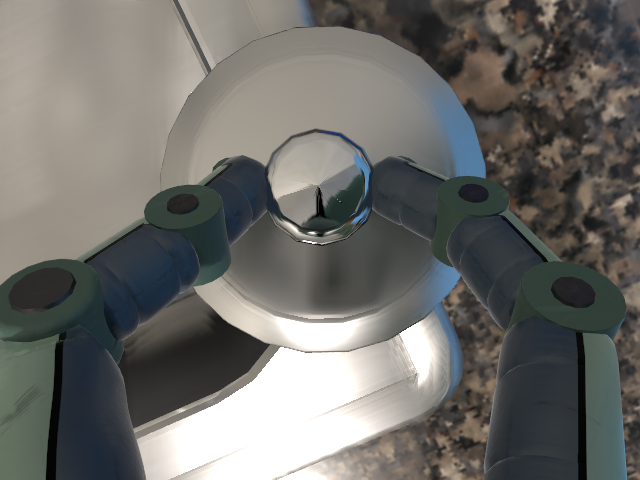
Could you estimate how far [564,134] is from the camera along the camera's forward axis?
0.558ft

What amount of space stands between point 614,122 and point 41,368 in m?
0.178

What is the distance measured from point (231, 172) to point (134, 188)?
0.284m

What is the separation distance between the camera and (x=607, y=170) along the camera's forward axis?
172mm

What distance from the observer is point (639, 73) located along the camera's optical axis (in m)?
0.166

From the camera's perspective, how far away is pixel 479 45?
0.166 m

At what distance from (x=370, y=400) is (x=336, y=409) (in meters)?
0.013

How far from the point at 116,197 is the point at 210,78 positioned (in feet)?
0.870

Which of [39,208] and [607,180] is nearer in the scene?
[607,180]

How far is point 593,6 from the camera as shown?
0.535ft

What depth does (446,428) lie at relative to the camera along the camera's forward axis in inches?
7.41

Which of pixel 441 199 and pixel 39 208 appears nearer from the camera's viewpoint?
pixel 441 199

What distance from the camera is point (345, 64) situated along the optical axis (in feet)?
0.339

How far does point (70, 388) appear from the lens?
0.169 feet

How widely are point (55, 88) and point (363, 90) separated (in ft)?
0.985

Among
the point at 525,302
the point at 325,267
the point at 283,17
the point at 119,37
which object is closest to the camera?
the point at 525,302

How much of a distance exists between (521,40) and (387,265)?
10.4 centimetres

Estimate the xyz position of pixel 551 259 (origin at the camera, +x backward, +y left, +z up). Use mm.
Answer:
(-67, -30, -2)

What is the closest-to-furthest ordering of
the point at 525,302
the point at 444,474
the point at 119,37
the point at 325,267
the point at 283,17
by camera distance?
the point at 525,302, the point at 325,267, the point at 283,17, the point at 444,474, the point at 119,37

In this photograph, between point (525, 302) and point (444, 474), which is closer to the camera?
point (525, 302)

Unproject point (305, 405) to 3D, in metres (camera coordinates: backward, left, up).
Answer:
(-0.185, 0.005, -0.059)

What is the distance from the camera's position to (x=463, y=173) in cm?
10.4

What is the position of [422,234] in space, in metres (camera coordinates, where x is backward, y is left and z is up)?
(-0.083, -0.016, 0.001)
